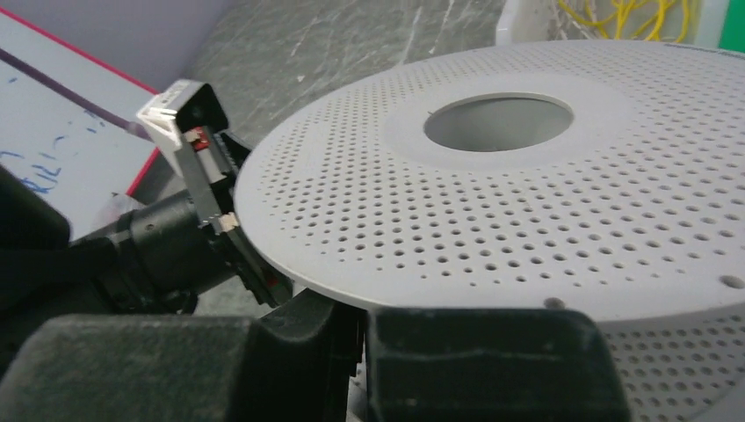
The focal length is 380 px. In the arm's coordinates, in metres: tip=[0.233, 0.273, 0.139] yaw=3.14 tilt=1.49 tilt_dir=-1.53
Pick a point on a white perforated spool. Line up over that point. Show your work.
White perforated spool: pixel (582, 221)
Going straight down, the gripper lands at: (364, 257)
Error right in the image ≈ 0.073 m
Error up in the image ≈ -0.023 m, after correcting for the viewing angle (in raw pixels, the point is above the landing spot)
Image right, in the arm's axes = (cos(yaw), sin(yaw)) = (cos(3.14), sin(3.14)) = (-1.000, 0.002)
Image up, in the arm's axes = (-sin(yaw), cos(yaw)) = (-0.002, -1.000)
Move = error right × image right + error up × image up = 0.073 × (-1.000, 0.002) + (-0.023) × (-0.002, -1.000) = (-0.073, 0.023) m
Target = tip + move = (0.233, 0.273) + (-0.073, 0.023) = (0.160, 0.296) m
Distance to move = √((-0.073)² + 0.023²) = 0.077 m
Lined up already (within 0.02 m)? 0.077 ≥ 0.02, so no
